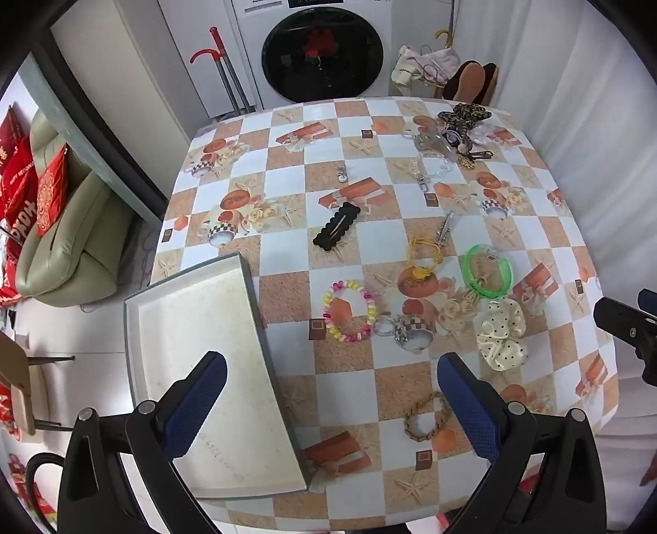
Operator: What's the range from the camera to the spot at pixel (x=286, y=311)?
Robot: 30.6 cm
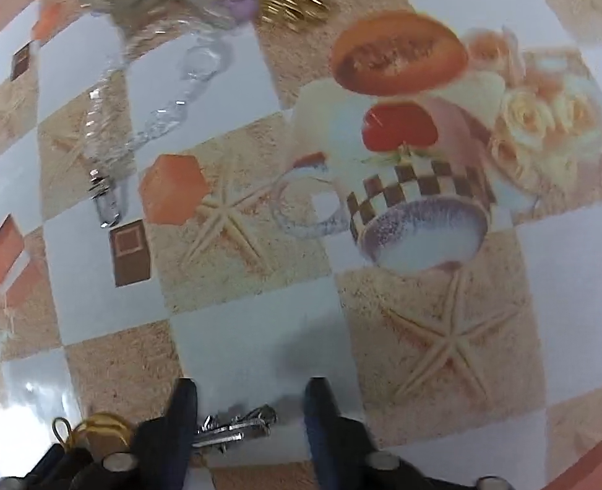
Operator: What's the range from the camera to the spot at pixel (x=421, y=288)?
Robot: 12.3 cm
